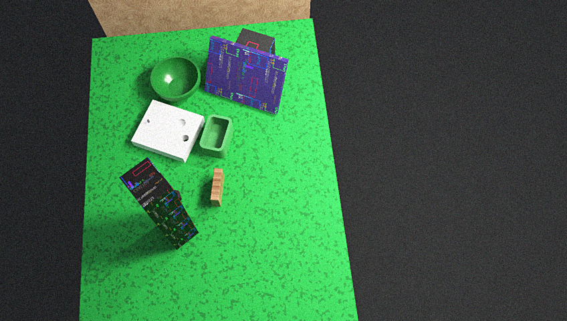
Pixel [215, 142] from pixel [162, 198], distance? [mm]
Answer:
319mm
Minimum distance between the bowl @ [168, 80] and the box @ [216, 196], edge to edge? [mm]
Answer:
177mm
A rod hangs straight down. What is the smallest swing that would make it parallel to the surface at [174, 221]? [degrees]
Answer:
0 deg
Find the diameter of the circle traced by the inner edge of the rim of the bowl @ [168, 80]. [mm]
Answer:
96mm
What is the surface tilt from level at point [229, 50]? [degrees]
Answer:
58 deg
